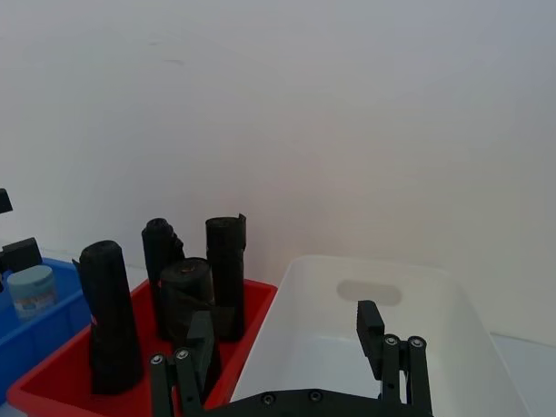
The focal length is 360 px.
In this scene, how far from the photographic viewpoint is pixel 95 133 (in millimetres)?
577

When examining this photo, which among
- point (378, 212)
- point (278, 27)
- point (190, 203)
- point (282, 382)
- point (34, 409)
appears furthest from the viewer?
point (190, 203)

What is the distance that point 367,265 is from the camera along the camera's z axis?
1.447 feet

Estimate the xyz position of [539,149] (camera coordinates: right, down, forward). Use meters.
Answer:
(0.294, -0.067, 0.401)

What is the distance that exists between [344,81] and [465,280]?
306 millimetres

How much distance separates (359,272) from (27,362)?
390 millimetres

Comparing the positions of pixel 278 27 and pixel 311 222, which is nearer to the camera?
pixel 278 27

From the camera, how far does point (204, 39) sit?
0.474 meters

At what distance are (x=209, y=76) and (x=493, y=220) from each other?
1.360ft

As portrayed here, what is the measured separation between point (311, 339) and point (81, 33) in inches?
21.71

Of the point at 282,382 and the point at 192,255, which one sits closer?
the point at 282,382

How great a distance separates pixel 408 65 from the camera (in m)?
0.412

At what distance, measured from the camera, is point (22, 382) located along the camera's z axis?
308 mm

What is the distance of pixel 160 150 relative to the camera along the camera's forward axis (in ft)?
1.813

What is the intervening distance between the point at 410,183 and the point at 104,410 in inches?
17.01

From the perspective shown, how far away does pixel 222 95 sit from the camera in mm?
494

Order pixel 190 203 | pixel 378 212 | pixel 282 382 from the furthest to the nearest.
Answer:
pixel 190 203
pixel 378 212
pixel 282 382

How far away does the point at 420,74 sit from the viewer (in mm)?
412

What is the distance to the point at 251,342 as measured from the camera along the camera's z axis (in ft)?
1.199

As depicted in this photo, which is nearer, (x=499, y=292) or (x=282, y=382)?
(x=282, y=382)

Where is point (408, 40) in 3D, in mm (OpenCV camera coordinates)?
(148, -191, 403)

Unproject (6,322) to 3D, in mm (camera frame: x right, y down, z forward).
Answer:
(-376, 159, 490)

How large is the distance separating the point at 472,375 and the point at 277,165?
331 millimetres
